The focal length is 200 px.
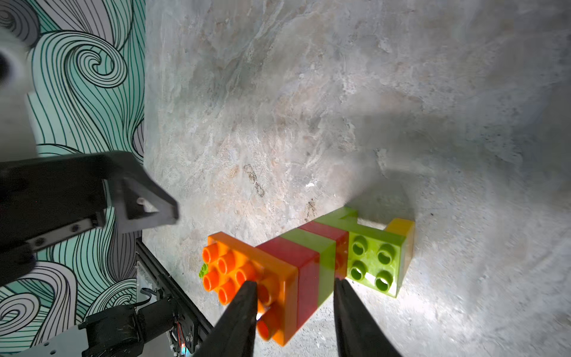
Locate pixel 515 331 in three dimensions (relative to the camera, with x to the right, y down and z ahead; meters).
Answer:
(0.146, 0.094, 0.130)

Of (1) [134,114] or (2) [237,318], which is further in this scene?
(1) [134,114]

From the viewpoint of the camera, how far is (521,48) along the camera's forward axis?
0.399 feet

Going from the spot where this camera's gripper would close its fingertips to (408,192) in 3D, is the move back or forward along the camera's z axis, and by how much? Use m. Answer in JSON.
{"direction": "forward", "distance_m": 0.068}

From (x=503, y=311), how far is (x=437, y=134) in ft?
0.389

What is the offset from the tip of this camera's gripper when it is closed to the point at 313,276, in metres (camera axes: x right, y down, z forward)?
(0.011, -0.003, 0.008)

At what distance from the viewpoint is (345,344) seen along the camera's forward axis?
77mm

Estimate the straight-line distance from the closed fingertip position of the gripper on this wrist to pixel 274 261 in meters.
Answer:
0.015

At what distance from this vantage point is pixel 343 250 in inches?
5.12

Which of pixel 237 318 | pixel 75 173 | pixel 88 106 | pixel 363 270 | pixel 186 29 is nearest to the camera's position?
pixel 237 318

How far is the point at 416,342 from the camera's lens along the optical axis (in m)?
0.165

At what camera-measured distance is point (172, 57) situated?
1.337 feet

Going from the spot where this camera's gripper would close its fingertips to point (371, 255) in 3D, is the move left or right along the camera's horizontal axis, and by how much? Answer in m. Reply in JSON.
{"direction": "right", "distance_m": 0.049}

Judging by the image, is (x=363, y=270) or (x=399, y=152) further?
(x=399, y=152)

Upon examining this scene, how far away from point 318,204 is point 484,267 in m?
0.133

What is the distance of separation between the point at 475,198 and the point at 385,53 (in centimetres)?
12.4

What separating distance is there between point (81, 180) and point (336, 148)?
0.736ft

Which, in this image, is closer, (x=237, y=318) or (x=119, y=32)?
(x=237, y=318)

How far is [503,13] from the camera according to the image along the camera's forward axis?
125 millimetres

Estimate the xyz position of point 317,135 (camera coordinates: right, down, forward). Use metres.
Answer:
(0.028, -0.040, 0.211)

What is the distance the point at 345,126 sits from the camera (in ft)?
0.630

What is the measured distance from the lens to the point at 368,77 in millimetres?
177

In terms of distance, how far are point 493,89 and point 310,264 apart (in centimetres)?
15.6

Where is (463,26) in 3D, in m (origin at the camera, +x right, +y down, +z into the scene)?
(0.118, -0.096, 0.137)

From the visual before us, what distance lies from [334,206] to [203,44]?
32.6cm

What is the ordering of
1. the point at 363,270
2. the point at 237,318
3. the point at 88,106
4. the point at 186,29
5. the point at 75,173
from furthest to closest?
1. the point at 88,106
2. the point at 186,29
3. the point at 75,173
4. the point at 363,270
5. the point at 237,318

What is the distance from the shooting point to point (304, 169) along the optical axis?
0.732 ft
